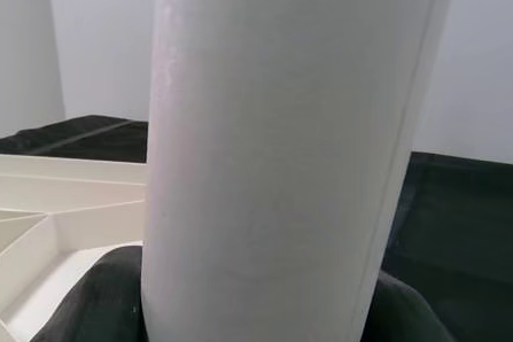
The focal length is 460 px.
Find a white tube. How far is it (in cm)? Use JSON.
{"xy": [290, 68], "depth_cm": 5.2}
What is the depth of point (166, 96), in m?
0.059
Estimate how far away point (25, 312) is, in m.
0.294
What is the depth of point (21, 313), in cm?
29.3
